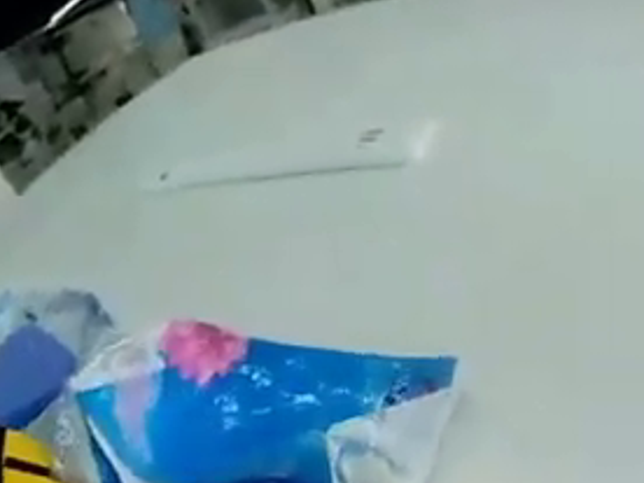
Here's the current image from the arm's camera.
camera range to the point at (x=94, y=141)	77.5 cm.
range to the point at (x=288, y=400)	16.0 cm.
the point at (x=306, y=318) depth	19.9 cm.
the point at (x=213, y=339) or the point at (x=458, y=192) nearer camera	The point at (x=213, y=339).
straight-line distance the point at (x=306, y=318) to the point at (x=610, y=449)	12.6 cm.
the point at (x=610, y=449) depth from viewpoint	10.8 cm.
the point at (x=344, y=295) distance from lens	20.2 cm.
